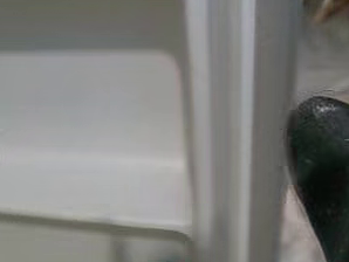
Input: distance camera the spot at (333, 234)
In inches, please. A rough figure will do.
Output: The depth is 4 inches.
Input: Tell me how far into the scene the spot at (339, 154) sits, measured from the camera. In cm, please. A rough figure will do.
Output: 9 centimetres.
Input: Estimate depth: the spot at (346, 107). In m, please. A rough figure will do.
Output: It's about 0.10 metres away.
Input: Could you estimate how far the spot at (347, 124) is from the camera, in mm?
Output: Looks like 91 millimetres.
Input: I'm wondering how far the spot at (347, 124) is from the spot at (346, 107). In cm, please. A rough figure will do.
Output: About 1 centimetre, straight-line.
